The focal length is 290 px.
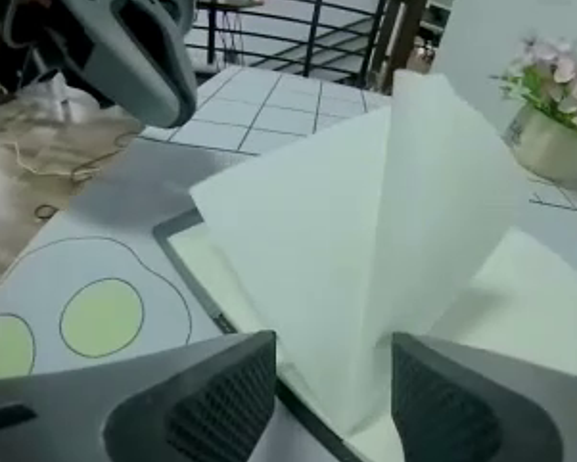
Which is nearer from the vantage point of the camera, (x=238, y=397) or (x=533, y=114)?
(x=238, y=397)

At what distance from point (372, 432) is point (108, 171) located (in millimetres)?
255

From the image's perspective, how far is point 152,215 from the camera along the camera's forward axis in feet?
0.645

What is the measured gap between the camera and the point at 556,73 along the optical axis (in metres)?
0.216

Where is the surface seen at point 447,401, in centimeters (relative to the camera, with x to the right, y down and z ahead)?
(4.3, 5.0, 6.9)

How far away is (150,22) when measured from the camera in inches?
6.55

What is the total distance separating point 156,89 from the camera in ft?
0.490

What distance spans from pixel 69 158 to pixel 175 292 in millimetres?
1770

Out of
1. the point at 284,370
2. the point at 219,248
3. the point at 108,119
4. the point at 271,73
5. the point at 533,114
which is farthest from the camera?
the point at 108,119

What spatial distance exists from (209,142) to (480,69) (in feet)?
2.837

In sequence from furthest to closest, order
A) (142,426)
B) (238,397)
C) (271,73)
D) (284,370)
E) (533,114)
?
(271,73) → (533,114) → (284,370) → (238,397) → (142,426)

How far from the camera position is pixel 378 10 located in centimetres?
188.8

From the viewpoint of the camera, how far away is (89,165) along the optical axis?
140.0 centimetres

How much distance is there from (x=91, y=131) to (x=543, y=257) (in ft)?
7.115

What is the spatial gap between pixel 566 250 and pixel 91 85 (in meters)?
0.414

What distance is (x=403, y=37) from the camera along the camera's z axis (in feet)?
6.608

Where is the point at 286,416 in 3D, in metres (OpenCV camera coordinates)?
(-0.003, 0.084, 0.122)

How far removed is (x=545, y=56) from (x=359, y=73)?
257.0 centimetres

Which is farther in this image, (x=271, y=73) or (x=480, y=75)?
(x=480, y=75)

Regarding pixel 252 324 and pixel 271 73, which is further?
pixel 271 73

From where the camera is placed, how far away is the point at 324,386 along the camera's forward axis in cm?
12.9

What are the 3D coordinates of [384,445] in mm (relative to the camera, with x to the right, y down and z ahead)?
(40, 99, 113)

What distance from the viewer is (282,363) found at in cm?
13.9
